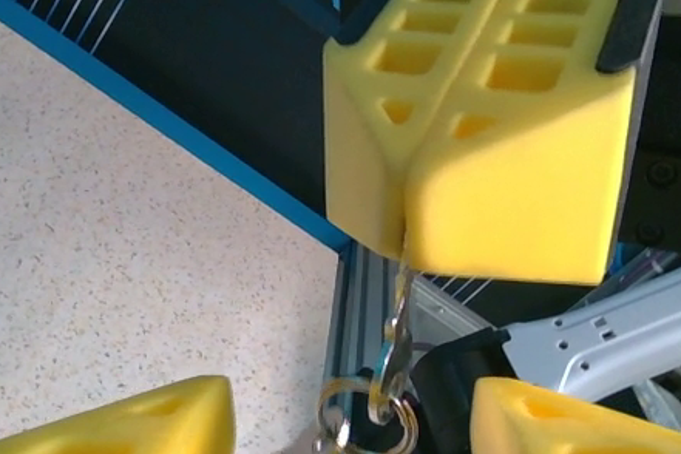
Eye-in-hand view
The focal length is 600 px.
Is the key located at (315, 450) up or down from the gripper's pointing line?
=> Down.
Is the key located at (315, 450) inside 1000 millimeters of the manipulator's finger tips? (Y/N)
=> Y.
